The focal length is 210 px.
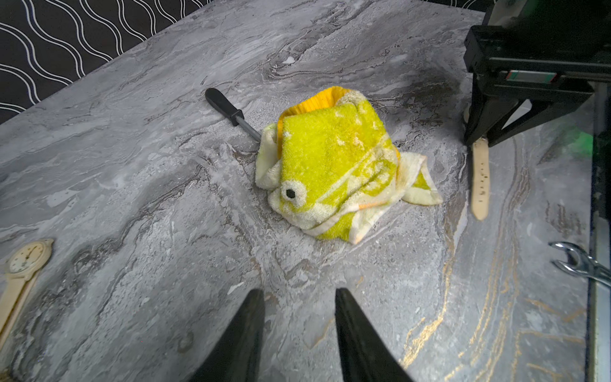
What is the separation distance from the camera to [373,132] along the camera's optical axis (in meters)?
0.181

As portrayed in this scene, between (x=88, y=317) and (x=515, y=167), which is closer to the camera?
(x=88, y=317)

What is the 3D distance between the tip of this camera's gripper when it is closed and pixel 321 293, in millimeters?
101

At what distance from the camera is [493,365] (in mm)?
154

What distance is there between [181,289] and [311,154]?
6.48 inches

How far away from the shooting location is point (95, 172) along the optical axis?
272 millimetres

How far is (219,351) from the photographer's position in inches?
2.45

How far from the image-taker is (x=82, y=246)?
0.222m

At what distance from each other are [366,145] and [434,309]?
0.137 metres

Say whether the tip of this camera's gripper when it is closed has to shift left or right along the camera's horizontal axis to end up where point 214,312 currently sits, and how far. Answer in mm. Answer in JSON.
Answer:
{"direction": "left", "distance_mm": 75}

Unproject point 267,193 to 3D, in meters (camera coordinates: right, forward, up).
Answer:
(-0.038, 0.239, -0.014)

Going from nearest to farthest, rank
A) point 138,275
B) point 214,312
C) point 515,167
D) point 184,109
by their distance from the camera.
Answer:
point 214,312 < point 138,275 < point 515,167 < point 184,109

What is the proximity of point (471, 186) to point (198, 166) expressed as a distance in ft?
1.016

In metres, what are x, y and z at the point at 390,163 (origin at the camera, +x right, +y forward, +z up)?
(0.075, 0.177, 0.013)

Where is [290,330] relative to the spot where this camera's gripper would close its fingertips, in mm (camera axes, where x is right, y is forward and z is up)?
(-9, 78, -64)

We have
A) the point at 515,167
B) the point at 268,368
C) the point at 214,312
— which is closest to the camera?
the point at 268,368

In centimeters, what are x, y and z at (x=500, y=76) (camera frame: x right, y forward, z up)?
(15.9, 17.0, 7.8)

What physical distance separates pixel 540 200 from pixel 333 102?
0.738 ft

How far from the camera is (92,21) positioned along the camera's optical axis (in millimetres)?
384

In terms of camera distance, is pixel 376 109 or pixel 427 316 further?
pixel 376 109

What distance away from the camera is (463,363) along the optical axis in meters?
0.156

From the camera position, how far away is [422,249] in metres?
0.197

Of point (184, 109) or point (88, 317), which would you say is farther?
point (184, 109)

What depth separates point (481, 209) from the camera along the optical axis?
0.693 ft

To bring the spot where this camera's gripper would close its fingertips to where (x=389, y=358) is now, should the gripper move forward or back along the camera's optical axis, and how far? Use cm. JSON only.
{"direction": "back", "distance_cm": 3.6}

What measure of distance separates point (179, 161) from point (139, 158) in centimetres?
5.6

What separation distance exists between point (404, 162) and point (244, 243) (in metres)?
0.173
